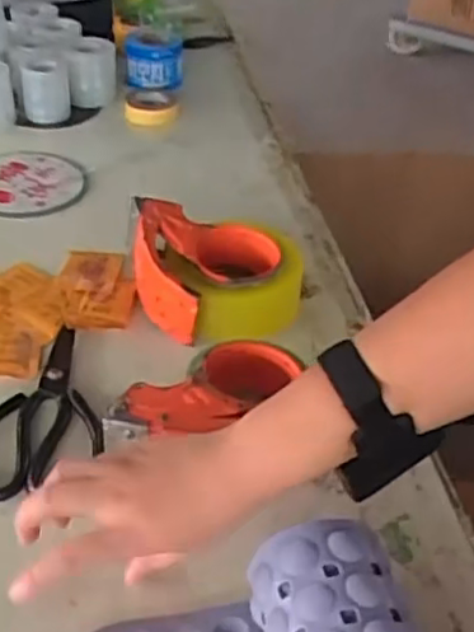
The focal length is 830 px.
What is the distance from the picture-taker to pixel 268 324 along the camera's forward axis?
75.3cm

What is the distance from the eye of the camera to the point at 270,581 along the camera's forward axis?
47.1cm

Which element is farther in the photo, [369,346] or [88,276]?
[88,276]

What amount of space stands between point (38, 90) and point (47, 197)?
21.7cm

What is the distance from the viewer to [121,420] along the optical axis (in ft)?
1.90

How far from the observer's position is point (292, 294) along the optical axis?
74.5 cm

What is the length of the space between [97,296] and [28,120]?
1.378 ft

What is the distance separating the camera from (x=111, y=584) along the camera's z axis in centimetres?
52.8

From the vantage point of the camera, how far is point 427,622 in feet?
1.72

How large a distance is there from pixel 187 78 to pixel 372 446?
848mm

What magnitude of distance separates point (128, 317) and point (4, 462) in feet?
0.66

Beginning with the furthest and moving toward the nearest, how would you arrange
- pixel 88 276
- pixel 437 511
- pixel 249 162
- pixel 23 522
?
1. pixel 249 162
2. pixel 88 276
3. pixel 437 511
4. pixel 23 522

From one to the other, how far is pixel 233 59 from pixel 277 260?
63.0 centimetres

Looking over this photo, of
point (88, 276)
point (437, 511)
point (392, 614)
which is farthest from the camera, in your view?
point (88, 276)

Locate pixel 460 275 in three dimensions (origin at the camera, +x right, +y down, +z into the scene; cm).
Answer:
(12.3, -2.2, 46.2)

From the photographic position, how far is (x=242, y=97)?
1.14 meters

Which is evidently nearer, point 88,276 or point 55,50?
point 88,276

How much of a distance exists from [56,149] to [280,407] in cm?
64.4

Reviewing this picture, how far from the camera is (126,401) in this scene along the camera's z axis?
1.944 ft

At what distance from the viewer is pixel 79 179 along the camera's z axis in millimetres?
961

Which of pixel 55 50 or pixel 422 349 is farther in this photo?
pixel 55 50

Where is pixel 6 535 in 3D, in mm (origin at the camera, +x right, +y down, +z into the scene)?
(-160, 152, 561)

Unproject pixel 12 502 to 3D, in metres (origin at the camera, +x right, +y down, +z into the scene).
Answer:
(-0.161, 0.134, 0.582)
